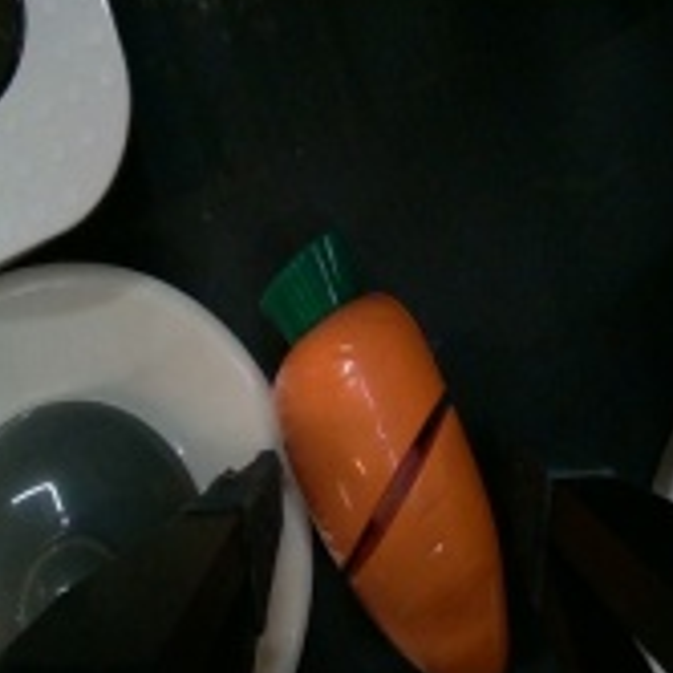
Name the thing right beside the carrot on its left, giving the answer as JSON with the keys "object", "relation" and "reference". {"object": "carrot", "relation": "next to", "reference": "round white dish"}
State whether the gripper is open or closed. Open
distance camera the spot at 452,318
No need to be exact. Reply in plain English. Maybe 6 inches.
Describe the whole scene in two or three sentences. A shiny orange toy carrot with a green top and a diagonal slit lies on a dark surface. To its left is a round white dish with a dark grey, glossy centre, and part of another white item shows in the top left corner. Dark gripper fingers reach in from the bottom of the dimly lit view.
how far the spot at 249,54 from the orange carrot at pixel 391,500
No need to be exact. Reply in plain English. I get 3 inches.
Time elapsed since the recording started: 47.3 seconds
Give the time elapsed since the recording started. 47.3 seconds
